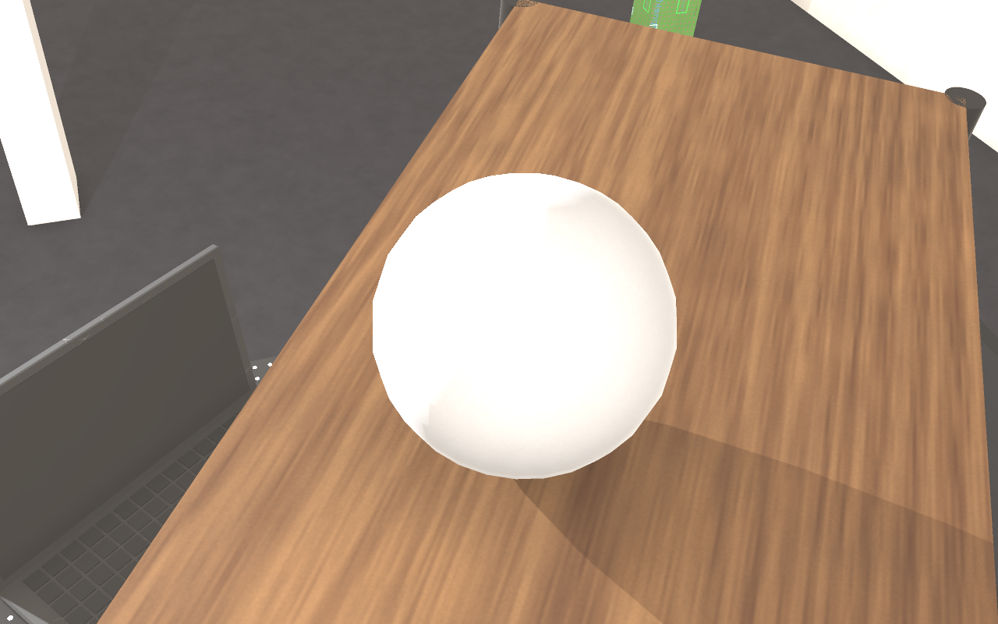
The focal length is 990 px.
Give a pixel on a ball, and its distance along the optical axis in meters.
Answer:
(524, 325), 0.185 meters

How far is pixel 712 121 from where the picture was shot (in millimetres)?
347

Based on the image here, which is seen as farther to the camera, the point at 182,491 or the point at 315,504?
the point at 182,491

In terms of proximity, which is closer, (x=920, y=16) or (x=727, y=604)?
(x=727, y=604)

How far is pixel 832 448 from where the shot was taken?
24.4 cm

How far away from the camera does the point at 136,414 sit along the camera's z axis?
91.1 cm

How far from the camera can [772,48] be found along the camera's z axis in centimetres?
345.4

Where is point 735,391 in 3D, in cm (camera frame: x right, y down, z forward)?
(6.1, 2.1, 25.5)

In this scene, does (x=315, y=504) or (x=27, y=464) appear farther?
(x=27, y=464)

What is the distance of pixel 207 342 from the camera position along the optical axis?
95.3cm

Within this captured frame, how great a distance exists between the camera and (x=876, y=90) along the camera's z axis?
37.3 centimetres

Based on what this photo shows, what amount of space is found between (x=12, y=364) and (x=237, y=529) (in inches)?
85.75

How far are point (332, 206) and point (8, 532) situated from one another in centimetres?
185.1

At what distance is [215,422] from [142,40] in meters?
2.51

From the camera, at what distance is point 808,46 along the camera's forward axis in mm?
3487

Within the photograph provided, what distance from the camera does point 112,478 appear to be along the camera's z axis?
2.998ft

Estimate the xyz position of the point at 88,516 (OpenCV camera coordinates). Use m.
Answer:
(-0.375, 0.187, 0.906)
